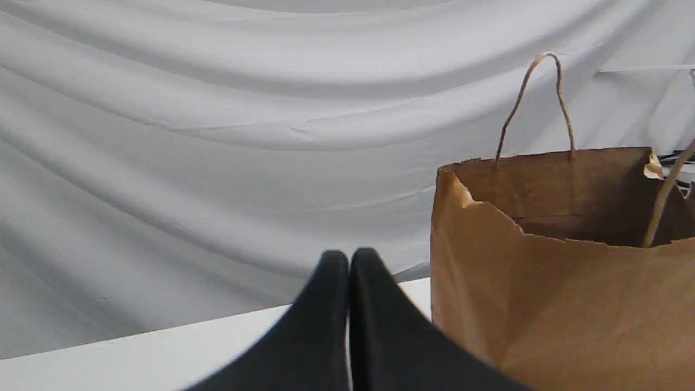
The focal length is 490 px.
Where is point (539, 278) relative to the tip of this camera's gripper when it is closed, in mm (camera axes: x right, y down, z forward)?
(110, 34, 158)

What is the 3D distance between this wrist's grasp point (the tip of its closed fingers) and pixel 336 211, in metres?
1.154

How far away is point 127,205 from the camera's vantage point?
44.15 inches

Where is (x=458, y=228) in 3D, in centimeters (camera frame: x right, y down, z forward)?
(8.5, 4.5, 35.7)

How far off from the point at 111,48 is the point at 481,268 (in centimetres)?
94.8

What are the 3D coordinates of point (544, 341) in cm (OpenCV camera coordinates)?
(12.0, 10.3, 29.1)

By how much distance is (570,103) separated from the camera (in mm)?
1508

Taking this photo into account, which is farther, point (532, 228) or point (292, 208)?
point (292, 208)

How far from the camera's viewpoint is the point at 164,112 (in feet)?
3.497

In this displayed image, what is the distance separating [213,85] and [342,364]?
106.6cm

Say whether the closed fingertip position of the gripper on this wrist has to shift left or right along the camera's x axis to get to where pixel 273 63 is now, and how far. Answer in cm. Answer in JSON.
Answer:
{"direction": "left", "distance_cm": 15.4}

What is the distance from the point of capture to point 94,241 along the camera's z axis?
112.8 cm

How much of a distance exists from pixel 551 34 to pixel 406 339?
1370 mm

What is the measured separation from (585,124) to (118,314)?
4.775ft

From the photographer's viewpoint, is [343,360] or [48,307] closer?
[343,360]

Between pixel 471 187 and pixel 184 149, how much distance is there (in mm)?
820

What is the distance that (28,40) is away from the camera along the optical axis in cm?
97.3

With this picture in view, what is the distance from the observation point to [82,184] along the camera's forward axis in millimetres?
1086

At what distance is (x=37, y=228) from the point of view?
107.9 cm

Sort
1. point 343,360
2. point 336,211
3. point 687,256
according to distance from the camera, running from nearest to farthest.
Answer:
point 343,360 < point 687,256 < point 336,211

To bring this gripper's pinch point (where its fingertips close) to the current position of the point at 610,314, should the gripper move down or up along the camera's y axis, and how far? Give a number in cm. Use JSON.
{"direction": "down", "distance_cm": 5.3}

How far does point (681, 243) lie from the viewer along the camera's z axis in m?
0.250

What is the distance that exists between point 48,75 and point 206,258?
0.537 meters

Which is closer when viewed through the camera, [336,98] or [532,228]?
[532,228]

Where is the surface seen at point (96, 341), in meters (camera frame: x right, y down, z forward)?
(-0.596, 0.423, 1.198)

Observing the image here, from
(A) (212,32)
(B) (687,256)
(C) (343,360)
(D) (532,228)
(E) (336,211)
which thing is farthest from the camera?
(E) (336,211)

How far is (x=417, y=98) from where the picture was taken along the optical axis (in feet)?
3.903
